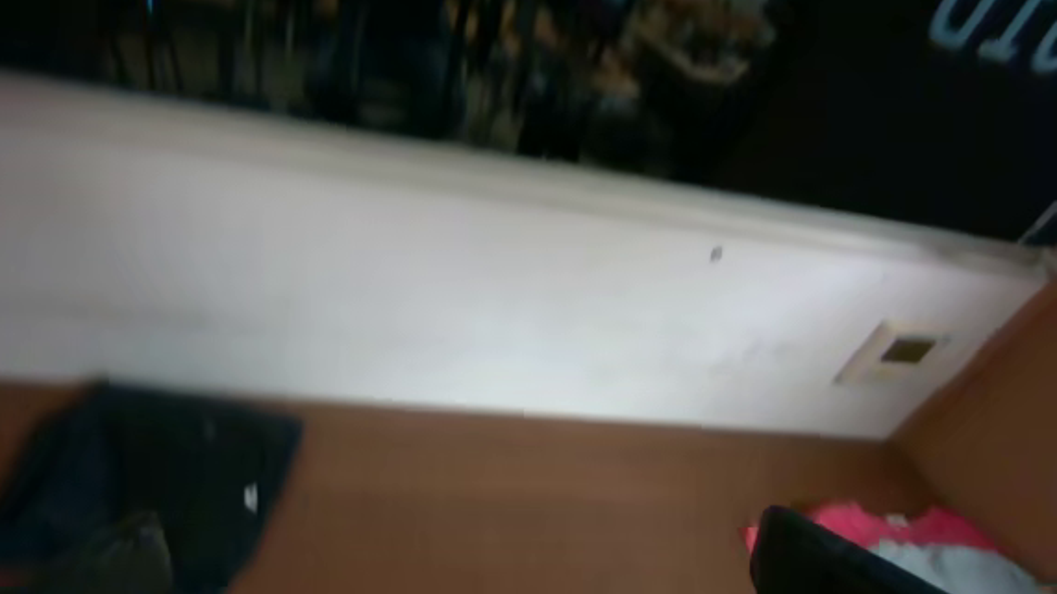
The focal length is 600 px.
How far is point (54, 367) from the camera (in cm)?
78.4
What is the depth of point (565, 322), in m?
0.825
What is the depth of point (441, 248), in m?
0.723
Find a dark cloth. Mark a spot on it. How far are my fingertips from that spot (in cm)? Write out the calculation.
Where the fingertips would meet: pixel (460, 541), depth ≈ 9.5 cm
Dark cloth: pixel (178, 456), depth ≈ 68.5 cm
Ahead = object depth − fingertip depth = 68.5 − 9.5 = 59.0 cm
Right of the fingertips ≈ -32.9 cm
Down from the fingertips ≈ 11.2 cm
Total distance = √(ahead² + right² + down²) = √(59.0² + (-32.9)² + 11.2²) = 68.5 cm
